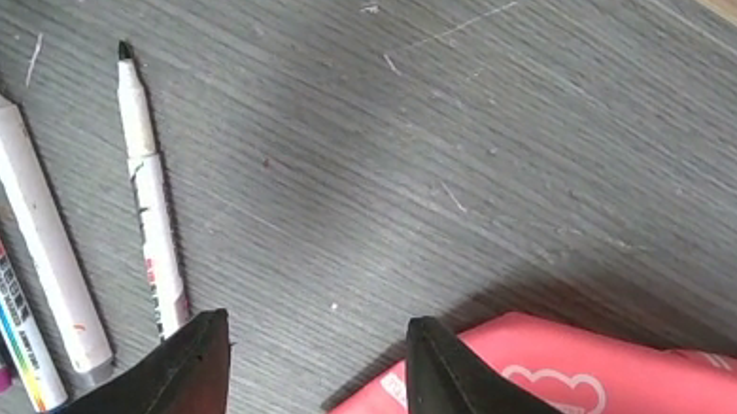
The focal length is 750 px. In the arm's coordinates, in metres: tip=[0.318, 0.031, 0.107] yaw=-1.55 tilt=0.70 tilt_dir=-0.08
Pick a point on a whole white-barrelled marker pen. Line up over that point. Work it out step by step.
Whole white-barrelled marker pen: pixel (2, 127)
Spot straight below the gripper: (295, 244)
Gap right in the picture ≈ -0.088 m
Gap up in the picture ≈ 0.039 m
Picture right, in the arm's axes = (cos(yaw), sin(yaw)) = (cos(-1.55), sin(-1.55)) = (0.021, -1.000)
Picture up, in the arm's axes = (-sin(yaw), cos(yaw)) = (1.000, 0.021)
Move = gap right * picture right + gap up * picture up = -0.088 * (0.021, -1.000) + 0.039 * (1.000, 0.021) = (0.037, 0.089) m
Target = tip + move = (0.318, 0.031) + (0.037, 0.089) = (0.355, 0.120) m
Distance to move = sqrt(0.037^2 + 0.089^2) = 0.096 m
Lined up before the move (within 0.02 m)? 0.096 >= 0.02, so no
